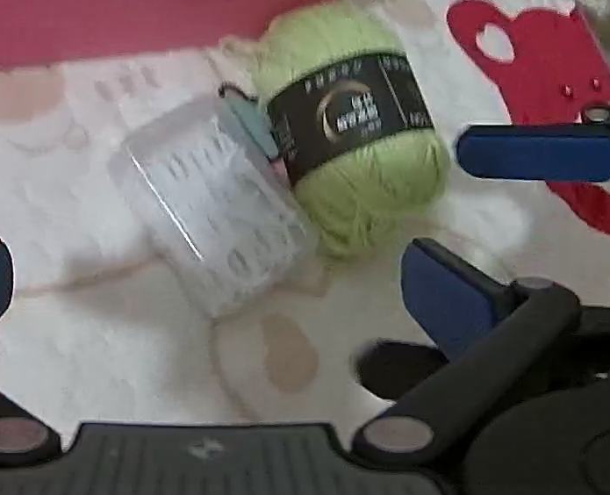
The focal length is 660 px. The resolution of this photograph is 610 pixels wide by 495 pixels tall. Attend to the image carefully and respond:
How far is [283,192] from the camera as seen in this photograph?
0.990 ft

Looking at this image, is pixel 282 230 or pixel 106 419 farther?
pixel 282 230

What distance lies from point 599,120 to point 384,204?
0.402ft

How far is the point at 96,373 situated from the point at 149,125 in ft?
0.36

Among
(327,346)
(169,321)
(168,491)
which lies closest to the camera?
(168,491)

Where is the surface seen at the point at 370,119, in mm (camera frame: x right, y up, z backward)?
(29, 55, -282)

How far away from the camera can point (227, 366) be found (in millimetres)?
286

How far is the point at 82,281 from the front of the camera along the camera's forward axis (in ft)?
0.87

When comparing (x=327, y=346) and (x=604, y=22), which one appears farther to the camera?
(x=604, y=22)

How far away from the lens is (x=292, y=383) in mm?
298

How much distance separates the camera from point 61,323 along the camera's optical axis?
0.837ft

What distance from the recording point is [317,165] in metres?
0.29

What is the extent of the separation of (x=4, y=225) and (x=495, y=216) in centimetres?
27.8

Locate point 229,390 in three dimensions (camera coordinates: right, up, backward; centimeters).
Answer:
(-3.1, -6.3, -28.3)

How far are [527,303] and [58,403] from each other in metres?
0.20

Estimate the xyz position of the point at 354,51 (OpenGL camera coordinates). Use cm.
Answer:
(2.3, 8.8, -28.8)

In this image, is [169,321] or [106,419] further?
[169,321]

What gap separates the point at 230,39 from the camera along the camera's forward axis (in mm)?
326

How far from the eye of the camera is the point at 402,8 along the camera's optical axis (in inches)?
16.30

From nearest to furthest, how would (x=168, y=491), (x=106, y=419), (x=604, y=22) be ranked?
(x=168, y=491) < (x=106, y=419) < (x=604, y=22)

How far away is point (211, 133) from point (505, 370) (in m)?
0.23

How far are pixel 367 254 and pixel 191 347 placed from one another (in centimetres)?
10.7

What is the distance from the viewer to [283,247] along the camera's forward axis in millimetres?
294
